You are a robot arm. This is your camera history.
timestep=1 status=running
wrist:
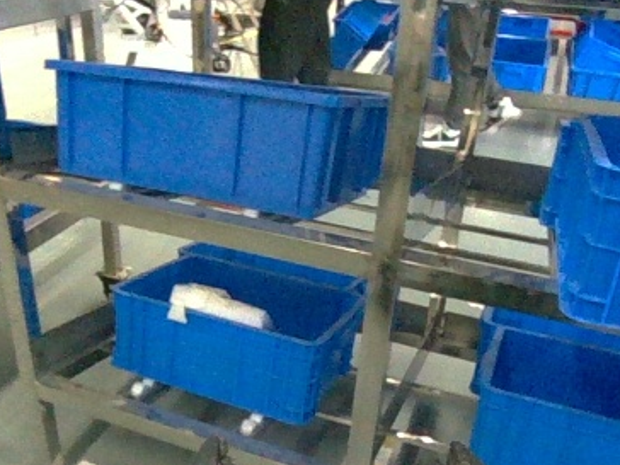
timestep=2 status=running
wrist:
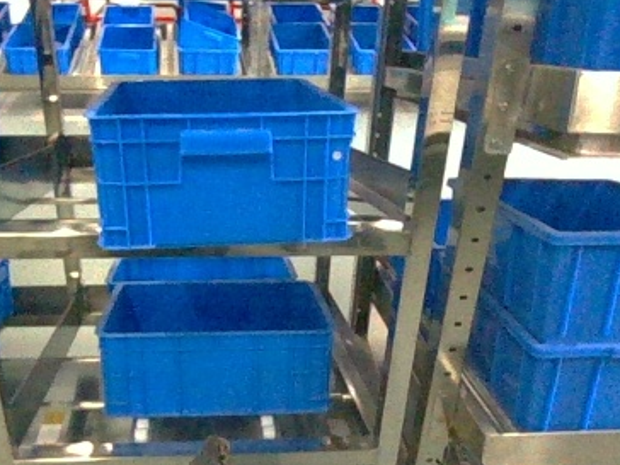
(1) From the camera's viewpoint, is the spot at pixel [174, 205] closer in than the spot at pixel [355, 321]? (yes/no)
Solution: yes
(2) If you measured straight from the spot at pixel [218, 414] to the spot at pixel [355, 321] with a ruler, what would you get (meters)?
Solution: 0.64 metres
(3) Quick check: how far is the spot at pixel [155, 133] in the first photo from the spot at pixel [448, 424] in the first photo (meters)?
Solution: 0.99 metres
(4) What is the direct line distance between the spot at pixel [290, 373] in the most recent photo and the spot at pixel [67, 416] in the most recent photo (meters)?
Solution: 0.66 metres
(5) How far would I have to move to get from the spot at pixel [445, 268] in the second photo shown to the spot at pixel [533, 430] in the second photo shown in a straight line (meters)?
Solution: 0.29 metres
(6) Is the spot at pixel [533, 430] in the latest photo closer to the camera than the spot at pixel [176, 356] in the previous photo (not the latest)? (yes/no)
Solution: yes
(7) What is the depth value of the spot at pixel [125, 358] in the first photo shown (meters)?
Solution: 1.29 metres
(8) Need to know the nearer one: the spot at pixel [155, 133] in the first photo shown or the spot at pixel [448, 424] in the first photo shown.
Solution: the spot at pixel [155, 133] in the first photo shown
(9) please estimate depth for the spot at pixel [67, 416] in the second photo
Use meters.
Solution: 1.53 metres
